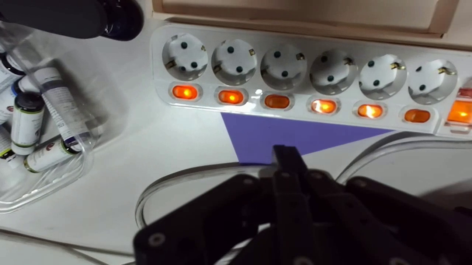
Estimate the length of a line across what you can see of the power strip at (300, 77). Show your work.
Actual size ≈ 26.2 cm
Endpoints: (152, 62), (457, 94)
Size in pixels = sqrt((457 - 152)^2 + (94 - 62)^2) = 307 px
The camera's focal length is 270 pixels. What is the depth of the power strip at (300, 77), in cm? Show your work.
Distance = focal length * actual size / size in pixels = 270 * 26.2 / 307 = 23.0 cm
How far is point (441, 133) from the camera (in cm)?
24.7
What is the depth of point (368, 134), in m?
0.289
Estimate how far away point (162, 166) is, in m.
0.322
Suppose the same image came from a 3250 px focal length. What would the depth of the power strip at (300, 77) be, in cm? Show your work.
Distance = focal length * actual size / size in pixels = 3250 * 26.2 / 307 = 277.4 cm
